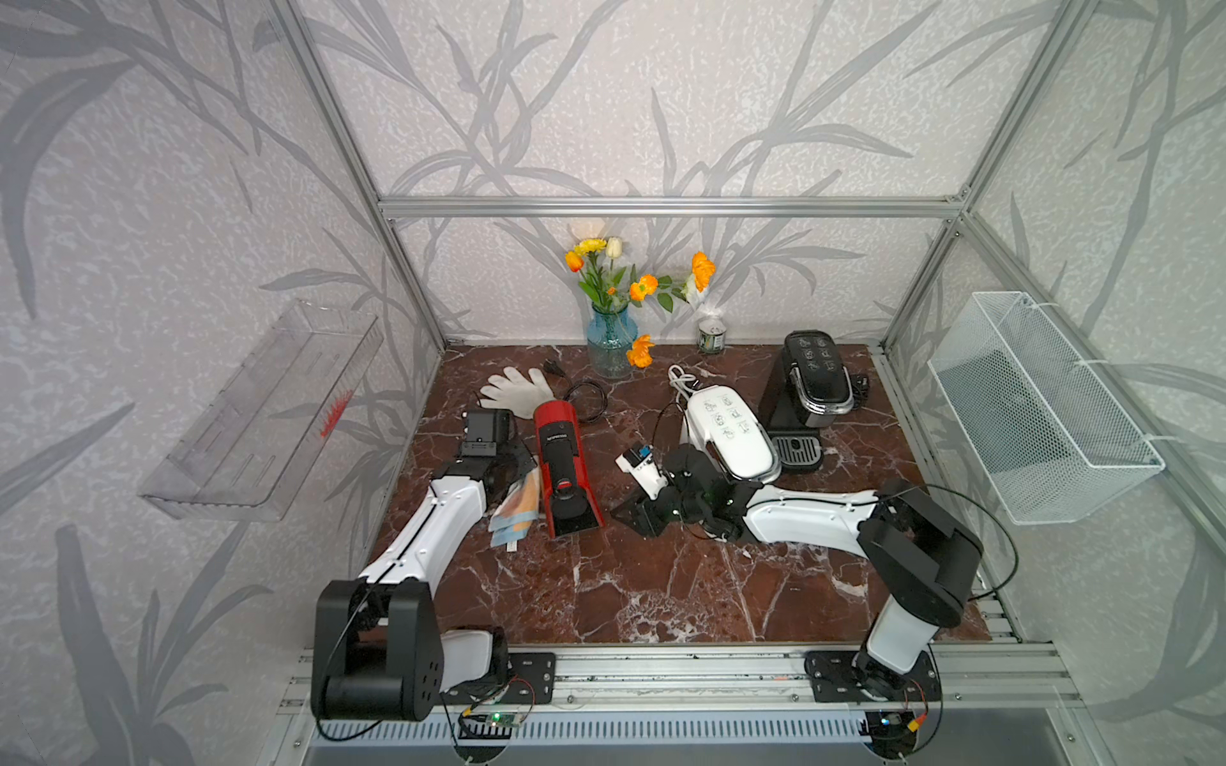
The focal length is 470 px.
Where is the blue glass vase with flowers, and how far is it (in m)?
(613, 346), 1.078 m
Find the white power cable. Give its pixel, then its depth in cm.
(680, 379), 111.2 cm
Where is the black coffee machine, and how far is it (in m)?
(804, 388), 0.844 m
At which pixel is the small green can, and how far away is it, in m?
(712, 334), 1.180 m
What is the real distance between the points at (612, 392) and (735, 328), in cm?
37.6
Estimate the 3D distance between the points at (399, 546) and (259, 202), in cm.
58.2
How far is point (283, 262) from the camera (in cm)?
74.6
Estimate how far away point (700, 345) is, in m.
1.212
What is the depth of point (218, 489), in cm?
63.0
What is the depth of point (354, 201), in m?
0.918
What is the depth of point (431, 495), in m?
0.569
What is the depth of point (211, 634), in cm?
62.2
